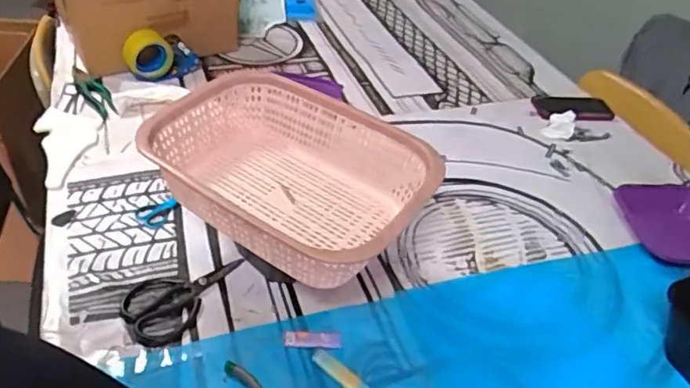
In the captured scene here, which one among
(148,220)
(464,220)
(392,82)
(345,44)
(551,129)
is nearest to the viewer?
(148,220)

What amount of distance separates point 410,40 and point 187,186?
1.14 meters

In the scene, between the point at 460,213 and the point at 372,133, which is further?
the point at 460,213

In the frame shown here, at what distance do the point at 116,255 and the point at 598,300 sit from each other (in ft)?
2.44

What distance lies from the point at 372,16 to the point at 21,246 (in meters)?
1.22

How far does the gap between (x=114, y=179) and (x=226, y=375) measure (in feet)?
1.50

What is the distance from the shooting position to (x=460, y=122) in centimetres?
128.5

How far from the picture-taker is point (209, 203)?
2.287 feet

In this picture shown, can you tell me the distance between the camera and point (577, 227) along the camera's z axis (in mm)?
1032

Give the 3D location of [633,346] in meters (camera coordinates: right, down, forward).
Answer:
(0.405, 0.214, 0.855)

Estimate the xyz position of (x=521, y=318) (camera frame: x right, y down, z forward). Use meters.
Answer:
(0.254, 0.180, 0.862)

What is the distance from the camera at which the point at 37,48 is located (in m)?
1.28

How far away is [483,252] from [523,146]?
1.249ft

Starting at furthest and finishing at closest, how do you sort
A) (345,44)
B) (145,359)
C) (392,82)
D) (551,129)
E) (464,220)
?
1. (345,44)
2. (392,82)
3. (551,129)
4. (464,220)
5. (145,359)

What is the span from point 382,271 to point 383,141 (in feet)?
0.74

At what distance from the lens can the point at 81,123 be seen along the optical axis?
3.610ft

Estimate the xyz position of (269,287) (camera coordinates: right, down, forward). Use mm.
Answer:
(-114, 140, 847)

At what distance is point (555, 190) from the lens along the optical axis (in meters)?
1.12

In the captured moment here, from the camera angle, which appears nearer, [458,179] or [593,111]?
[458,179]

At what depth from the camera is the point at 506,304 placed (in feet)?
2.88

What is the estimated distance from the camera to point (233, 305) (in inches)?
32.18

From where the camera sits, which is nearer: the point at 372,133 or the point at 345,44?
the point at 372,133

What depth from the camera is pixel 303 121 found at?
904 millimetres
